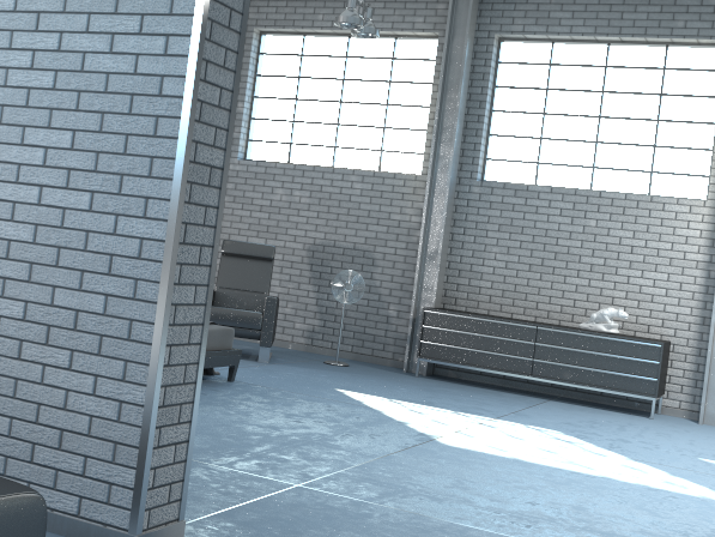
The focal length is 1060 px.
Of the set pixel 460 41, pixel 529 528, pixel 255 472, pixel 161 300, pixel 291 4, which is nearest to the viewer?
pixel 161 300

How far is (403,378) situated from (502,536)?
5.55 meters

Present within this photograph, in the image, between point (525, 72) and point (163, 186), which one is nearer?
point (163, 186)

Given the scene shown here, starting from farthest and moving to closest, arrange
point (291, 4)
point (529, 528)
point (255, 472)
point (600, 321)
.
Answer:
point (291, 4) → point (600, 321) → point (255, 472) → point (529, 528)

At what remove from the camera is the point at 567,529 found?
495 cm

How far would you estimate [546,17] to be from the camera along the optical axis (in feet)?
34.7

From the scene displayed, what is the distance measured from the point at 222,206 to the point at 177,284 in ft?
1.22

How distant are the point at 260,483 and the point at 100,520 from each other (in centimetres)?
137

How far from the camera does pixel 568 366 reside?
388 inches

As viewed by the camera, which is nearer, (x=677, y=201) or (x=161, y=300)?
(x=161, y=300)

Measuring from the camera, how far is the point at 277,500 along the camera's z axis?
4.72 meters

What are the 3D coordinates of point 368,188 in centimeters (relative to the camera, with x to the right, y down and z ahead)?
(11, -85, 1126)

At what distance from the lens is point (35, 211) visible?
3.87 metres

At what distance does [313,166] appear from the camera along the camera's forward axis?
11693 millimetres

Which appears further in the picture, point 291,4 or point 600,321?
point 291,4

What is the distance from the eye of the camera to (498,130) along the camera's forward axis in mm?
10947

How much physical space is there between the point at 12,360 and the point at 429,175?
23.7ft

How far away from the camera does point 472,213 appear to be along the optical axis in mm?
10815

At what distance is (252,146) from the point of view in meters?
12.1

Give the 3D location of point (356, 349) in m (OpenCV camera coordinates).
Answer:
(-0.02, 0.85, 11.26)

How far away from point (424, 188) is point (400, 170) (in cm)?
45

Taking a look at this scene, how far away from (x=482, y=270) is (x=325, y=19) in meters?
3.26

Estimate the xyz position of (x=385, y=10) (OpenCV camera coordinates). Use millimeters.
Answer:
(292, -2748, 11260)
